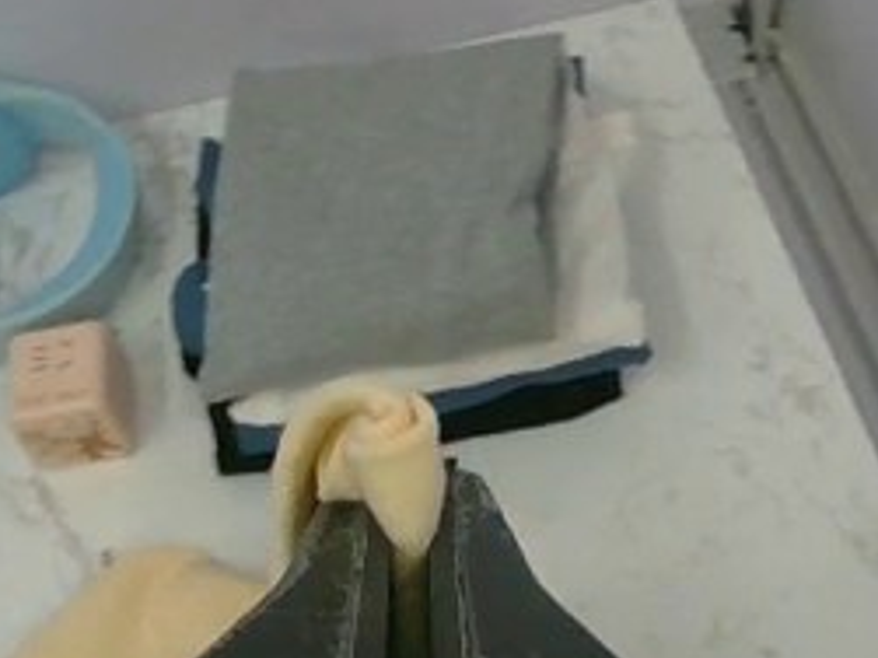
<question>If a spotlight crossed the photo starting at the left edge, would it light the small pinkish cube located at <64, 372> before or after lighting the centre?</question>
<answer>before</answer>
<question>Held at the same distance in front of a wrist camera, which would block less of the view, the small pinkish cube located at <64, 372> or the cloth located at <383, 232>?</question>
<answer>the small pinkish cube</answer>
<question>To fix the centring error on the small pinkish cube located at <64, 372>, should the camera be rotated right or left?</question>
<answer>left</answer>
